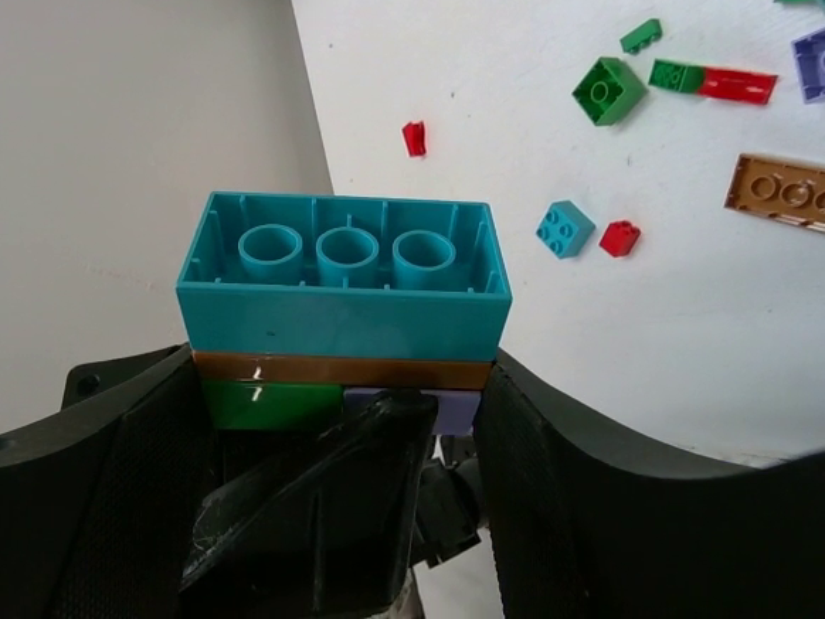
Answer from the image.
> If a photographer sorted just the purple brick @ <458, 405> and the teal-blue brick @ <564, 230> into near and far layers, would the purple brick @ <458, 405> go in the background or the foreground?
The foreground.
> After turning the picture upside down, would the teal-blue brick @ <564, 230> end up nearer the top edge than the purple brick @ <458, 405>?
No.
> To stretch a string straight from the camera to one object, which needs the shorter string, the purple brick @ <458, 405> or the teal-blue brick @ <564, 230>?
The purple brick.
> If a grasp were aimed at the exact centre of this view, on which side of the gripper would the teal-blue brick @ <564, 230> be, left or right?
Right.
